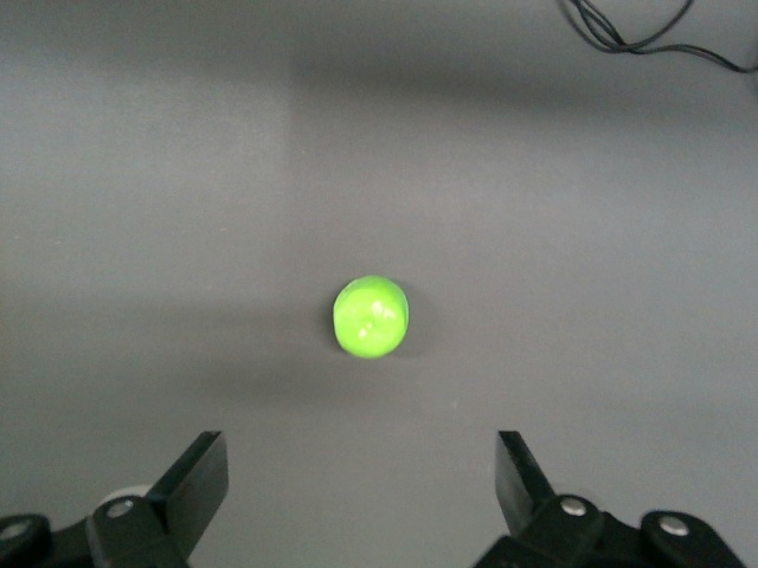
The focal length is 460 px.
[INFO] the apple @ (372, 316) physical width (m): 0.072
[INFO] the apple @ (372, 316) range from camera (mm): 417
